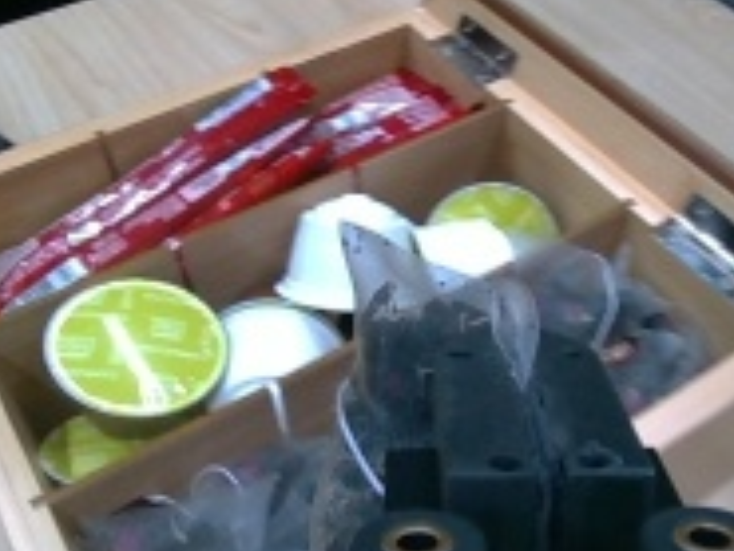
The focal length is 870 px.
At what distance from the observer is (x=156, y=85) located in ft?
1.575

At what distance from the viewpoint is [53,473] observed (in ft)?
0.856

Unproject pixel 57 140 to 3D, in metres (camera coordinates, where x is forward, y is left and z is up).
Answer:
(0.333, 0.113, 0.049)

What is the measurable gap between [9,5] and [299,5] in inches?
43.03

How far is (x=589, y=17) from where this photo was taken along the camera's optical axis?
0.340 metres

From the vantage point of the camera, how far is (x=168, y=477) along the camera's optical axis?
245 mm

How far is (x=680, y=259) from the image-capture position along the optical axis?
0.918ft

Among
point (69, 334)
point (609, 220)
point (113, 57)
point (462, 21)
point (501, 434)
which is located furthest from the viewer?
point (113, 57)

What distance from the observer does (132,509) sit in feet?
0.791

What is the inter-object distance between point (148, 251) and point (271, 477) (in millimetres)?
90

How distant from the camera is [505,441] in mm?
83

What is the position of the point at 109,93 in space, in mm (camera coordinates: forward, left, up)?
(476, 135, 96)

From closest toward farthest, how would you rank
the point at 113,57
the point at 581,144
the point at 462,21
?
1. the point at 581,144
2. the point at 462,21
3. the point at 113,57

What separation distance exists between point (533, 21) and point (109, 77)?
0.249 metres

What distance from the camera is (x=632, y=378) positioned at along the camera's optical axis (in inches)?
10.60

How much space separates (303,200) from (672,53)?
0.494 feet

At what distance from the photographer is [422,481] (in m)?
0.087

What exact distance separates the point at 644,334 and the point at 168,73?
1.036 ft

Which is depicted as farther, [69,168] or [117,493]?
[69,168]

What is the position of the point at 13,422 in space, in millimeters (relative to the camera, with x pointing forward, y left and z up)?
(257, 102, -43)

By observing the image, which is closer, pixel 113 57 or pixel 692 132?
pixel 692 132

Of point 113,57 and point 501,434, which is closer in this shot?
point 501,434

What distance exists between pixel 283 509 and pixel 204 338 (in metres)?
0.064
